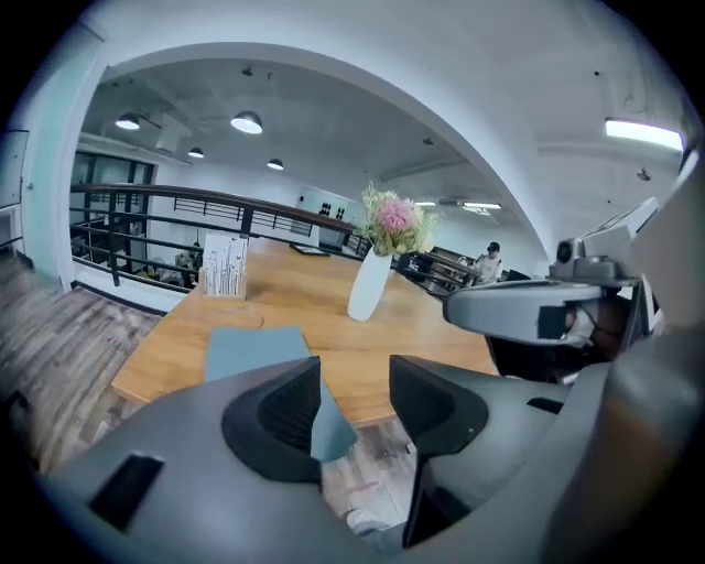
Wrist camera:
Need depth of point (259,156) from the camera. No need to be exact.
I'd estimate 4.3 metres.

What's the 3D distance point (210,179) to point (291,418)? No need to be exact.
Around 6.8 metres, point to point.

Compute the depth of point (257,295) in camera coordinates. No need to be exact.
The depth is 0.4 metres.

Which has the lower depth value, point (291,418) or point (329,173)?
Point (291,418) is closest.

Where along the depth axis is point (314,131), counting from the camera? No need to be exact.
Roughly 3.4 metres.

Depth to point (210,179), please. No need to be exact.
The depth is 3.9 metres.

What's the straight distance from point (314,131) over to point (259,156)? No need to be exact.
Around 2.2 metres.

